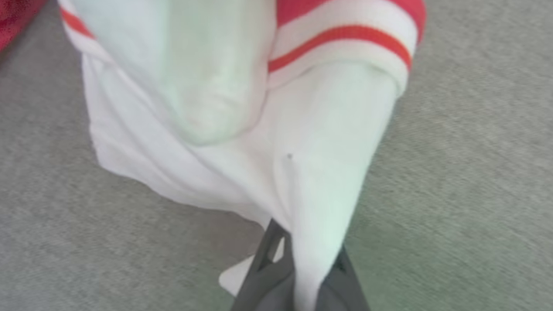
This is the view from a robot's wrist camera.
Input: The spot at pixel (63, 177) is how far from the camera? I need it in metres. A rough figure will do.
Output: From the lens, the spot at pixel (63, 177) is about 0.14 metres away.
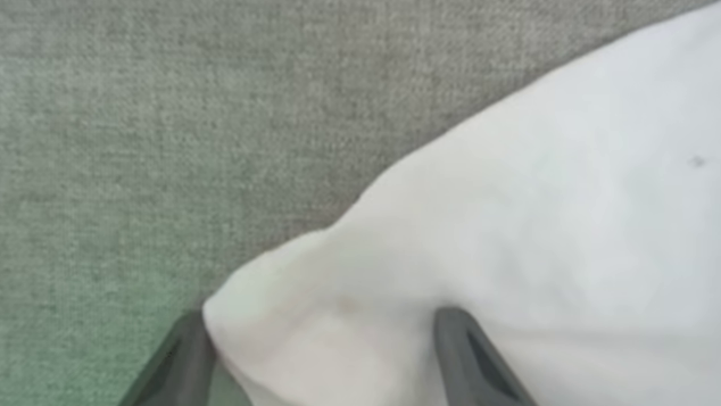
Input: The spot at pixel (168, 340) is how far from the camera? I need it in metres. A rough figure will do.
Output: From the lens, the spot at pixel (168, 340) is about 0.09 metres away.
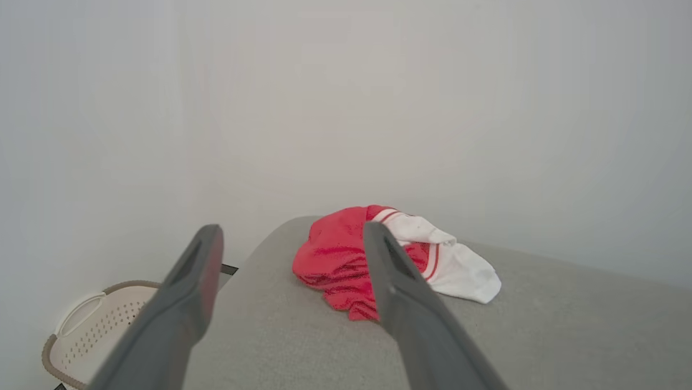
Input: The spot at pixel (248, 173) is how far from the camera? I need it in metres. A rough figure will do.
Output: From the lens, the spot at pixel (248, 173) is about 0.82 metres away.
